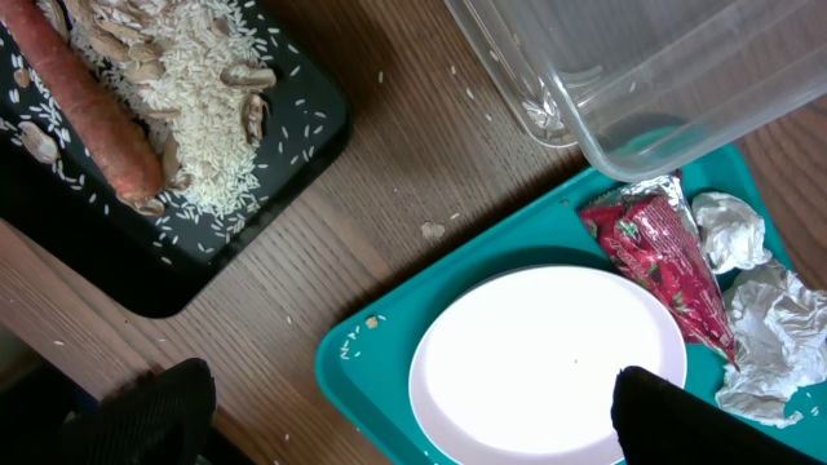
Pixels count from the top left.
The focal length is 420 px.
Q1. Is it true or false that the red shiny wrapper lies on the side of the carrot opposite the right?
A1. false

Q2. If the arm on the image's left takes whichever of the two is further left, which does it take, the carrot or the red shiny wrapper?
A2. the carrot

Q3. Where should a text box go to avoid covering the black tray at column 101, row 243, right or left?
A3. right

Q4. Should the camera pan left to bring the black tray at column 101, row 243 to the centre of the shot?
A4. yes

